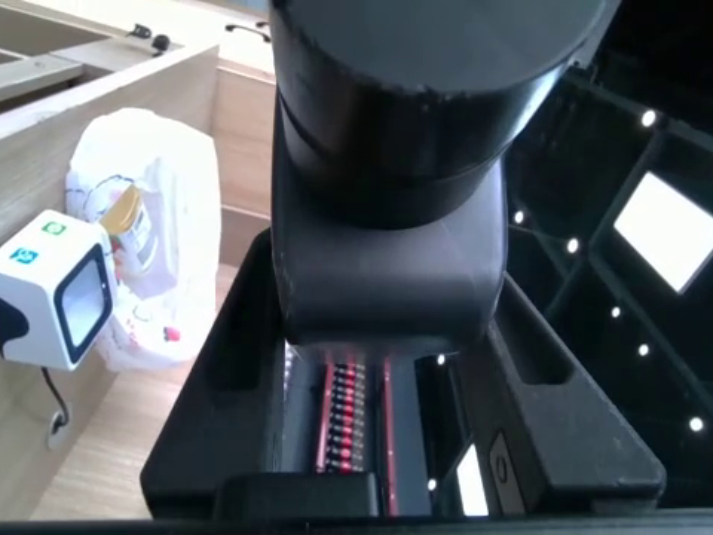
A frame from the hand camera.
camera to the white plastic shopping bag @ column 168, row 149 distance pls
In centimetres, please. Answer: 49.3 cm
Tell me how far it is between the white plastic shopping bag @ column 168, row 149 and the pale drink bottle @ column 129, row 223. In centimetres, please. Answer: 9.0 cm
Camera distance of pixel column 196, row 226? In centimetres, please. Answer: 63.8 cm
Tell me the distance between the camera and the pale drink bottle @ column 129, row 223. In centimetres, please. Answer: 50.5 cm
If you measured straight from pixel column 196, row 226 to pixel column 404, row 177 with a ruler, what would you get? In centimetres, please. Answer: 61.7 cm
